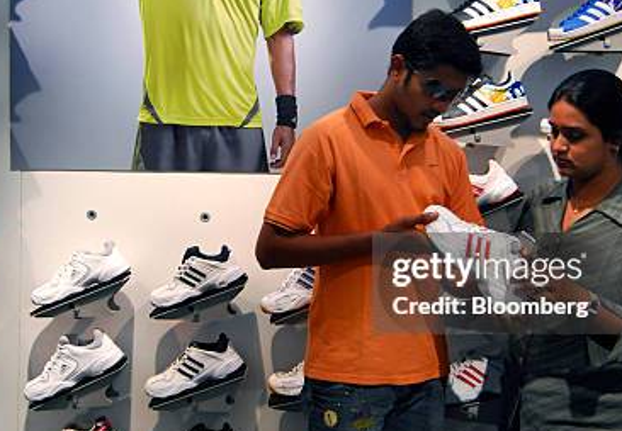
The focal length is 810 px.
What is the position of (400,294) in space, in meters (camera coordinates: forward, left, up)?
(1.93, -0.21, -0.19)

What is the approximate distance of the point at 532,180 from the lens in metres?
3.46

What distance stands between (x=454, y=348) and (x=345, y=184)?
63cm

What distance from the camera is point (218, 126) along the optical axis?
342 cm

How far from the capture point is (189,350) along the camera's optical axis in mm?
3350

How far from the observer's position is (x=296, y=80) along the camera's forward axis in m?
3.41

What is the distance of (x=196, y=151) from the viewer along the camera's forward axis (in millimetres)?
3437

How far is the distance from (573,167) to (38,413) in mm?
2578

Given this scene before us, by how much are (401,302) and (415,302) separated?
1.3 inches

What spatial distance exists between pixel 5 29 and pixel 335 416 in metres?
2.27

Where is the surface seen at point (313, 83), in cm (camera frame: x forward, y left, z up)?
(341, -1, 56)

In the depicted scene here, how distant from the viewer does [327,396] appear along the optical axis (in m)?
2.20

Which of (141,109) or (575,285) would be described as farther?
(141,109)

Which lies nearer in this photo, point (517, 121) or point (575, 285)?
point (575, 285)

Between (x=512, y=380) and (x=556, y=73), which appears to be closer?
(x=512, y=380)

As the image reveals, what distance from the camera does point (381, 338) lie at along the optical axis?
7.03 ft

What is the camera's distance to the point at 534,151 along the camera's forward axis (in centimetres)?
345

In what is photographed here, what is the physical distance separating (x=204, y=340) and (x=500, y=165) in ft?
4.82

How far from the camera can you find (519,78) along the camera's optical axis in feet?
11.3

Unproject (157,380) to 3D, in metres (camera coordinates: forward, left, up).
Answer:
(3.35, 0.64, -0.68)

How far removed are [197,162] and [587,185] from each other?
1.81 meters
